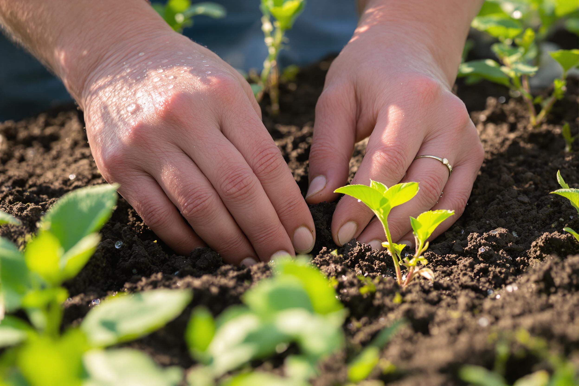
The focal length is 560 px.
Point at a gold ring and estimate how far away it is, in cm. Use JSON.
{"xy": [441, 160], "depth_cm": 32.7}
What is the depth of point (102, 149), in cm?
30.7
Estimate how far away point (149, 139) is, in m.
0.29
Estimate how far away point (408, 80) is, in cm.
33.1
